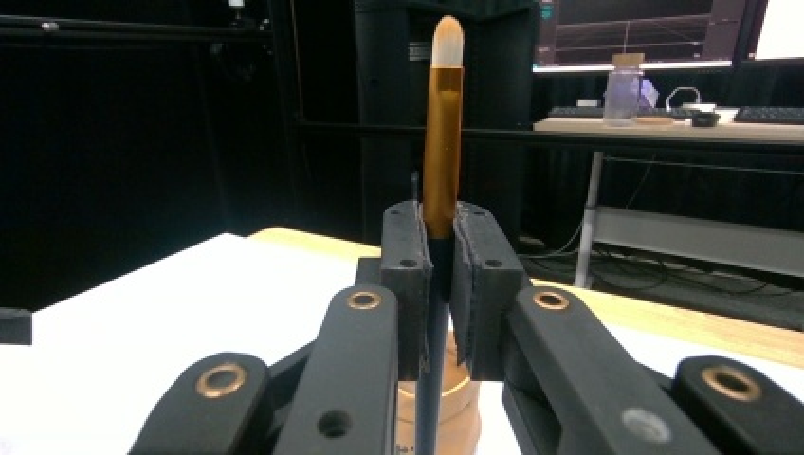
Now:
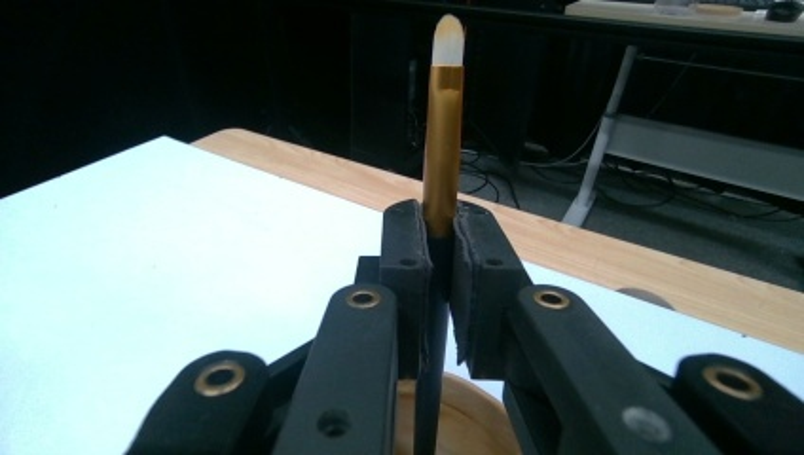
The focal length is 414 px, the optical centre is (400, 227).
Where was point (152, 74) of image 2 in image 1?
[197, 193]
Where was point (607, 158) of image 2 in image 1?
[597, 245]
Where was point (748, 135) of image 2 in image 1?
[715, 218]
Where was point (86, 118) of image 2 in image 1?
[142, 230]
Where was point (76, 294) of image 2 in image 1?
[184, 332]
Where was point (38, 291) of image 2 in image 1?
[158, 331]
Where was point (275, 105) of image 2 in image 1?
[297, 214]
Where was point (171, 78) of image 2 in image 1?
[212, 195]
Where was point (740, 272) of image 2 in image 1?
hidden
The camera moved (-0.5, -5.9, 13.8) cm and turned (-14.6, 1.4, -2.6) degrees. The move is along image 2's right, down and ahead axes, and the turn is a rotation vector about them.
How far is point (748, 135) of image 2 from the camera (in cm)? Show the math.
Same point in image 1: (715, 218)
Lens distortion: small
With the camera's turn undone = (715, 218) rotated by (14.6, -1.4, 2.6) degrees = (712, 125)
Shift in x = 712 - 748 = -36 px
Pixels from centre = 712 - 400 = 312 px
Depth = (focal length * move right - pixels from centre * move ahead) / shift = (414 * (-0.5) - 312 * 13.8) / (-36) = (-207 - 4305.6) / (-36) = -4512.6 / (-36) = 125.4 cm
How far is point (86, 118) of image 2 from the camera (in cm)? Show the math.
Same point in image 1: (142, 230)
Lens distortion: small
With the camera's turn undone = (142, 230) rotated by (14.6, -1.4, 2.6) degrees = (121, 109)
Shift in x = 121 - 86 = 35 px
Pixels from centre = 121 - 400 = -279 px
Depth = (focal length * move right - pixels from centre * move ahead) / shift = (414 * (-0.5) - (-279) * 13.8) / 35 = (-207 - (-3850.2)) / 35 = 3643.2 / 35 = 104.1 cm
